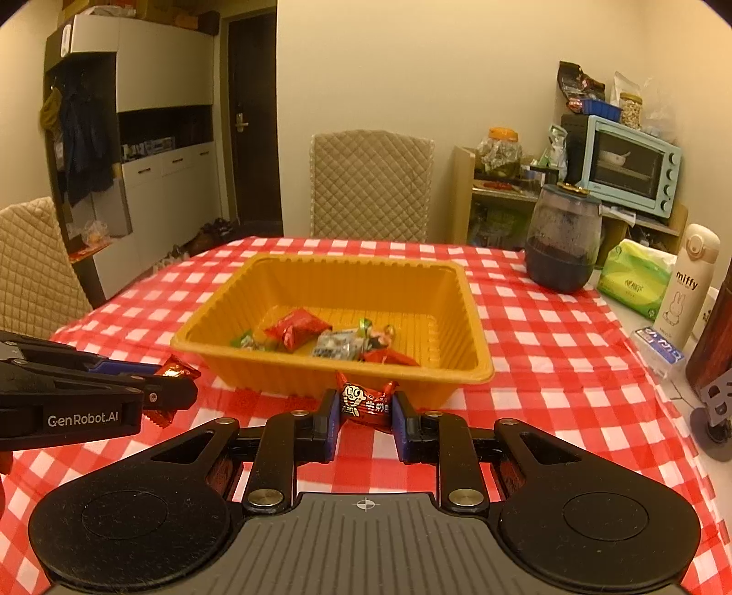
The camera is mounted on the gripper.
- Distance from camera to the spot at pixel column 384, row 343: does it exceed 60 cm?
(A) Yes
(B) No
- B
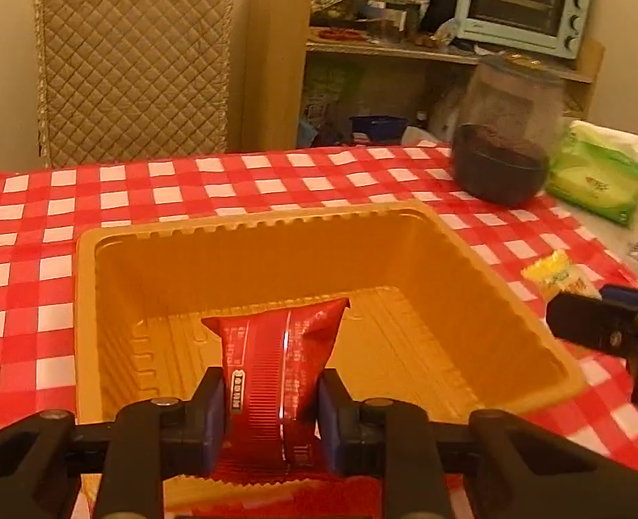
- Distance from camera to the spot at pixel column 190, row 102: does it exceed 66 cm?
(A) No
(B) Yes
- B
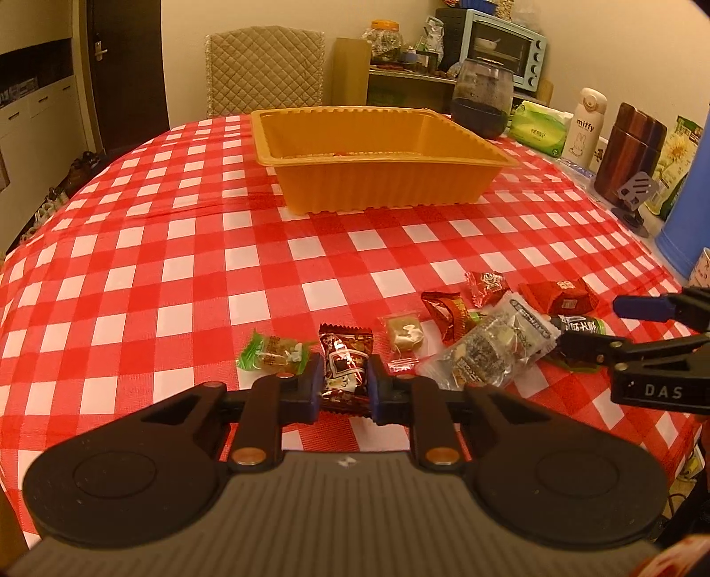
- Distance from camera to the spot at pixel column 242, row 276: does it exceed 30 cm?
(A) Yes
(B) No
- B
